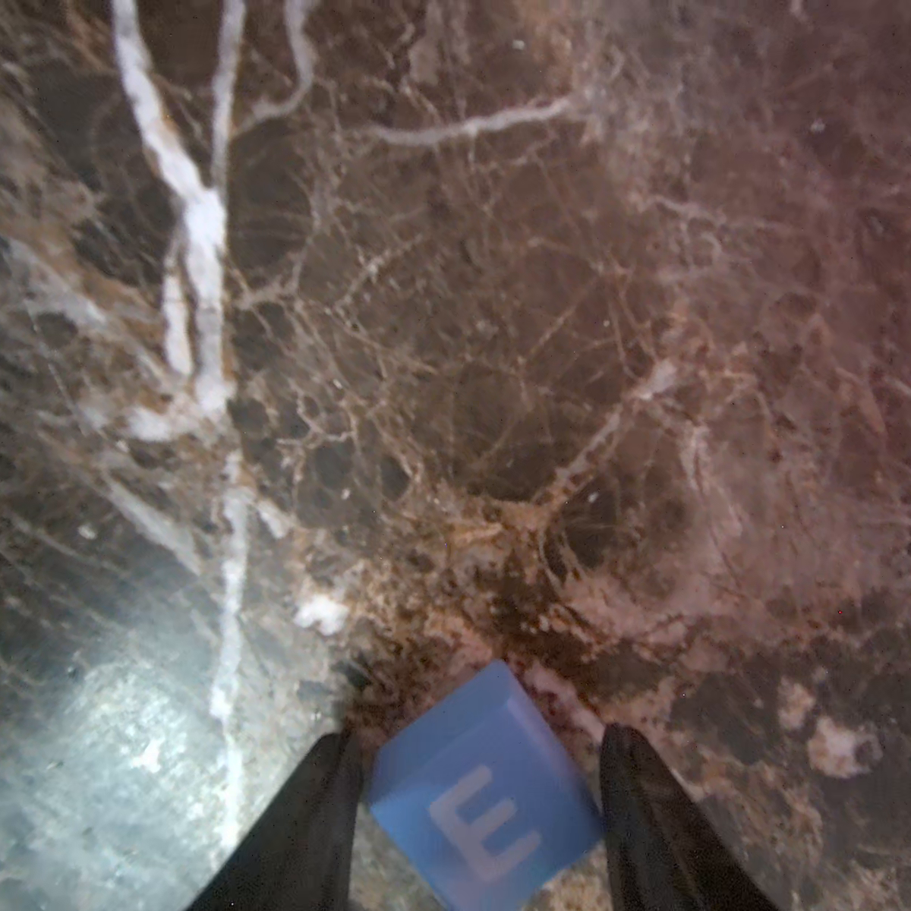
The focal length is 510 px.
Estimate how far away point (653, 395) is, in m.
0.095
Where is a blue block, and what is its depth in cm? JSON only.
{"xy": [481, 802], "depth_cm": 8.5}
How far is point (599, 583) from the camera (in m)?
0.098
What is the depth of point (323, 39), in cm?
8.3
